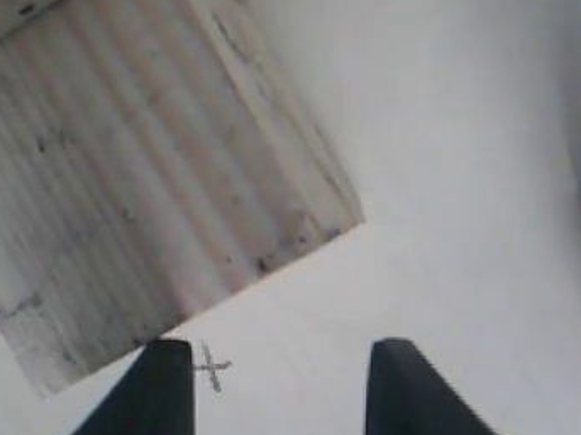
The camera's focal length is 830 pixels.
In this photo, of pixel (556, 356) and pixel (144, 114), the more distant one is pixel (556, 356).
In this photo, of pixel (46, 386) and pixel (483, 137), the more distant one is pixel (483, 137).
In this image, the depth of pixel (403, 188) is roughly 16 centimetres.
